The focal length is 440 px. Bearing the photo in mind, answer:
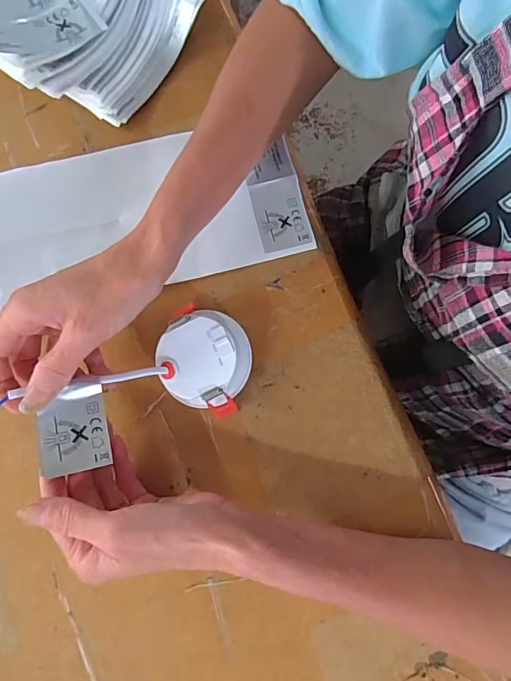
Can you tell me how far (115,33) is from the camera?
360 millimetres

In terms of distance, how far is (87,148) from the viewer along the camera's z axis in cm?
37.0

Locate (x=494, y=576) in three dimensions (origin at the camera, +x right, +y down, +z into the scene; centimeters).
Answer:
(15.1, 14.9, 27.6)

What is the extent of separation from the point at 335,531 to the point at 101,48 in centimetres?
41.4

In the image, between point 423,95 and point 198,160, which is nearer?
point 423,95

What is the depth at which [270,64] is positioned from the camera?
0.957 feet

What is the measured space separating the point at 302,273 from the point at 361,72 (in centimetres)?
14.7

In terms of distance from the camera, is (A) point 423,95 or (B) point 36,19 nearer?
(A) point 423,95

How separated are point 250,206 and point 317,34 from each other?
0.410 ft

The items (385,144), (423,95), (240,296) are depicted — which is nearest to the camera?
(423,95)

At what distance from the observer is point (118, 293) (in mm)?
258

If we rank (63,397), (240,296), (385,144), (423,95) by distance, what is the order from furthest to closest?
(385,144), (240,296), (63,397), (423,95)

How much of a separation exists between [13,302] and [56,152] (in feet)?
0.583

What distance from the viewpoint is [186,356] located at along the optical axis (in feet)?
1.025

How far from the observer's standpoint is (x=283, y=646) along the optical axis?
0.998 ft

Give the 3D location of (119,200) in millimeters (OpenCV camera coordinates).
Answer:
(-113, -116, 361)

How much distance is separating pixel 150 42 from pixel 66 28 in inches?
2.60

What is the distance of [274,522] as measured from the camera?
27.8 centimetres

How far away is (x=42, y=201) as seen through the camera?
355 millimetres

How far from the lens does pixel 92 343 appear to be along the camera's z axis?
0.260 m

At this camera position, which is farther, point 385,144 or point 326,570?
point 385,144

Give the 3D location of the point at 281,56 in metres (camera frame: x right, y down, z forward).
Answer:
(0.018, -0.190, 0.292)

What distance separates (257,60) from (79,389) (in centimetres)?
24.8
